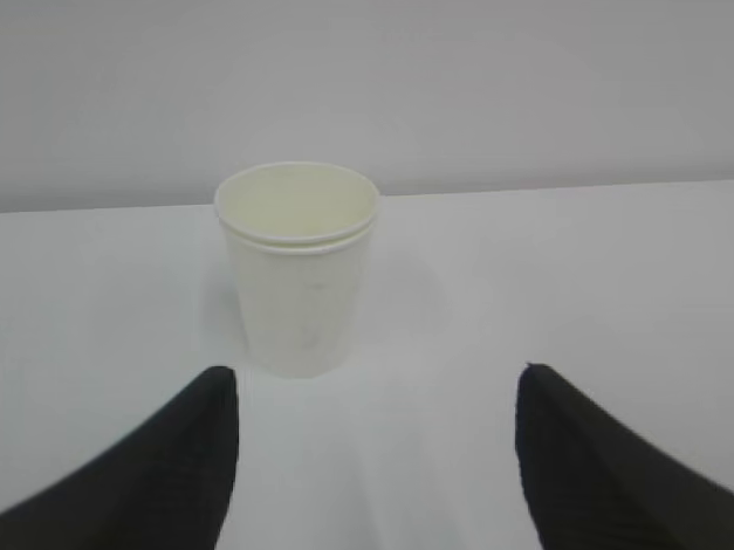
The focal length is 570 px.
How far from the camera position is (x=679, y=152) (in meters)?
0.483

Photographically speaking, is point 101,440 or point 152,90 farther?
point 152,90

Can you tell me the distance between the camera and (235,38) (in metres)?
0.351

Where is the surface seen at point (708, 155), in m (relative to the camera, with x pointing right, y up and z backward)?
(0.290, 0.102, -0.490)

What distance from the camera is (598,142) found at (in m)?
0.460

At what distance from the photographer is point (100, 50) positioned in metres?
0.342

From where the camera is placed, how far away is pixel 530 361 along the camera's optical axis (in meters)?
0.295

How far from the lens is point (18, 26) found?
320 millimetres

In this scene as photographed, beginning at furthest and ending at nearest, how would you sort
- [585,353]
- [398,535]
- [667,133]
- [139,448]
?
[667,133] → [585,353] → [398,535] → [139,448]

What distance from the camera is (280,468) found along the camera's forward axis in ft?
0.763

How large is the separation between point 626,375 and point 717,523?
9.57 inches

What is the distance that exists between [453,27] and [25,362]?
308mm

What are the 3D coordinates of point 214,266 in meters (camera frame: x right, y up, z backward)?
(-0.091, 0.005, -0.343)

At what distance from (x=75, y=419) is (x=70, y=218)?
0.177 metres

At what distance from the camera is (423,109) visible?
411mm

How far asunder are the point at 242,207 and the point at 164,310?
9.3cm

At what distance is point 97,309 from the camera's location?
0.995 ft

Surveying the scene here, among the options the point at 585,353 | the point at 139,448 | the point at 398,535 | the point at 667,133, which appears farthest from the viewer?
the point at 667,133

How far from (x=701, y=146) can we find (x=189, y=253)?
421 mm

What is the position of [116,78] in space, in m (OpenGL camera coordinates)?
(-0.155, 0.122, -0.356)

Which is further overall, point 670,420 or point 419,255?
point 419,255
